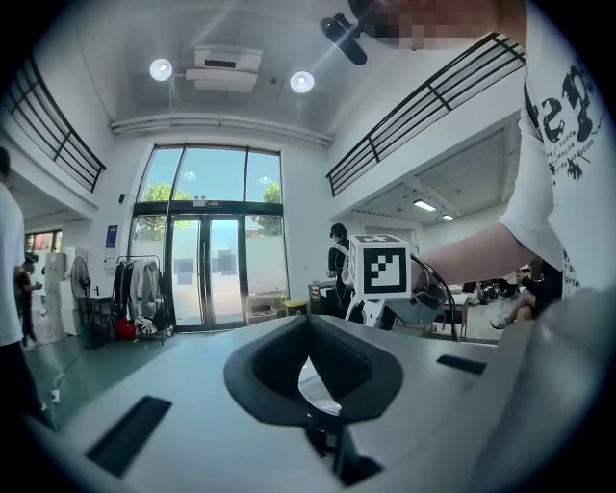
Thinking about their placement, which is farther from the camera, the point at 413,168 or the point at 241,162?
the point at 241,162

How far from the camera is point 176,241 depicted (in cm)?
281.0

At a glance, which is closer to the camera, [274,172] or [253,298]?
[253,298]

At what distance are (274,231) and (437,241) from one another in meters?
7.306

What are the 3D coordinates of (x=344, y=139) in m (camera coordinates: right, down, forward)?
(1.105, -3.214, 3.732)

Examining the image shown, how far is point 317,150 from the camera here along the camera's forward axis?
4.582m

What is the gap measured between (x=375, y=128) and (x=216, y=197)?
4.283 meters

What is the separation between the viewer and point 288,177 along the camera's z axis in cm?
406.2

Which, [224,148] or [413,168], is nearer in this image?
[413,168]

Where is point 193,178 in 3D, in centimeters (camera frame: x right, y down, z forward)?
(-309.7, -184.1, 317.5)

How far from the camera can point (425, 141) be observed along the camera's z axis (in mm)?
1713

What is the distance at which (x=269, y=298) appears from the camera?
2.949 m

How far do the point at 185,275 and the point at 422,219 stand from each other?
8708 millimetres

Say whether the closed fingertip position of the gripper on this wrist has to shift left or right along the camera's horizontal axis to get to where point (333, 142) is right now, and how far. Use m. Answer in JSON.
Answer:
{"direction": "right", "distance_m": 0.861}

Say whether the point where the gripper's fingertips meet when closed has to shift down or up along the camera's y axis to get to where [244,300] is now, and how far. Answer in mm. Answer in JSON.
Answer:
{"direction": "down", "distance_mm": 1276}

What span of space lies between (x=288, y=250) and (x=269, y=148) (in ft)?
11.088

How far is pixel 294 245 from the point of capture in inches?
149.39

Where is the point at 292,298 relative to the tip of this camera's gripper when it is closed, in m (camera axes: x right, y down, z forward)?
(-0.393, 1.294, 3.431)

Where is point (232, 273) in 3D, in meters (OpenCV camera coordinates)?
(-1.797, 0.677, 3.235)

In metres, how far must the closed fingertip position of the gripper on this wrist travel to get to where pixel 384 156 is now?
3.632

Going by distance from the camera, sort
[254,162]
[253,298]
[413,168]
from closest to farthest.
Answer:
[413,168] → [253,298] → [254,162]

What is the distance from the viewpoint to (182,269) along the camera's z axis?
278.0 cm

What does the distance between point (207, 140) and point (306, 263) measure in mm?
4681

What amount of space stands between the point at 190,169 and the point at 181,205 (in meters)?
1.164

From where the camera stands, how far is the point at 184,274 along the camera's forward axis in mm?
2777

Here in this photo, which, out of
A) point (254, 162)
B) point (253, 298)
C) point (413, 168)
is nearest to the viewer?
point (413, 168)

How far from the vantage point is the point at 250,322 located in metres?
2.335
